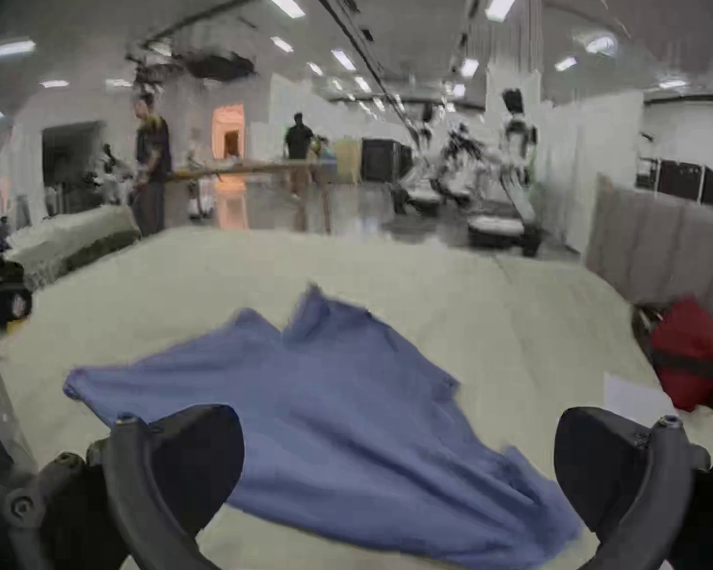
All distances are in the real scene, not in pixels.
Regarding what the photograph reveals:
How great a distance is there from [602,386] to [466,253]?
2.357ft

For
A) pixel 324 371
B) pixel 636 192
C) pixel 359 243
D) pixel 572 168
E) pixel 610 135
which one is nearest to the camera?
pixel 324 371

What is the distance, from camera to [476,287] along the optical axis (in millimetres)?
710

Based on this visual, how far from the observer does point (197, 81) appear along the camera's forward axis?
5.64 metres

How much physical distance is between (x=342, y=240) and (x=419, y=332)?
2.160ft

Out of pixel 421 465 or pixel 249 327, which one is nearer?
pixel 421 465

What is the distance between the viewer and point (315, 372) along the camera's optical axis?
0.42 metres

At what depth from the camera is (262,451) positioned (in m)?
0.29

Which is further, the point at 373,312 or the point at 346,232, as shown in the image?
the point at 346,232

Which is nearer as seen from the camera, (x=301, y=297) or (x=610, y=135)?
(x=301, y=297)

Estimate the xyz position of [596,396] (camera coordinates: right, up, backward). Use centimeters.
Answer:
(38.2, -19.1, -31.4)

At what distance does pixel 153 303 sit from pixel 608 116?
3.44m

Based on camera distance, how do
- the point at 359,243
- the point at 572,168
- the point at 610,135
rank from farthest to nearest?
the point at 572,168, the point at 610,135, the point at 359,243

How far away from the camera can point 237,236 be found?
1.17 metres

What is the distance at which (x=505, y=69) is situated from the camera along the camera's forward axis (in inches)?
153.92

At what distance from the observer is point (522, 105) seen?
5.832 ft

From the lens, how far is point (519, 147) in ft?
5.97

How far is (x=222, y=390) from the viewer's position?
1.236ft

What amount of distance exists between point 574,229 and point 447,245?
1.51m

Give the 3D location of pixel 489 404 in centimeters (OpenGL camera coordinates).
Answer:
(18.8, -17.8, -34.9)

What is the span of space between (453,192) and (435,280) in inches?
163.68

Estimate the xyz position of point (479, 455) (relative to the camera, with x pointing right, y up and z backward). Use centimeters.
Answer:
(13.9, -20.6, -26.9)

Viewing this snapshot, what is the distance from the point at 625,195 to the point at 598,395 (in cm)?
70.9
